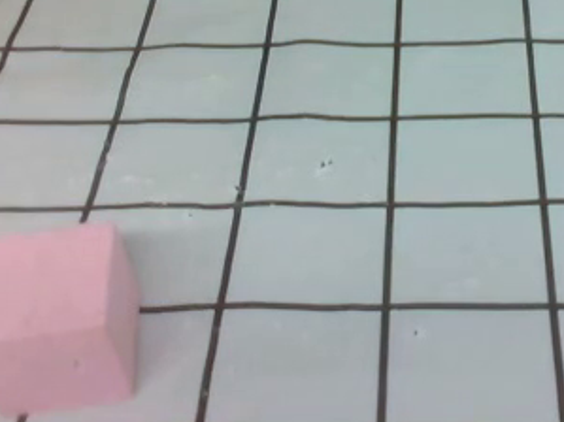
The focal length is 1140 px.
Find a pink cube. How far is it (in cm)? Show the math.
Location: (55, 308)
Endpoints: (41, 234), (65, 408)
Span in the image = √((65 - 41)² + (408 - 234)²) = 176 px
Physical span ≈ 5.0 cm
Depth = focal length · physical span / span in the image = 1140 · 5.0 / 176 = 32.4 cm
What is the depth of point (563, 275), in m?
0.37
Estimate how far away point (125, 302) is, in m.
0.34
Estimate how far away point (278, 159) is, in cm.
40.6
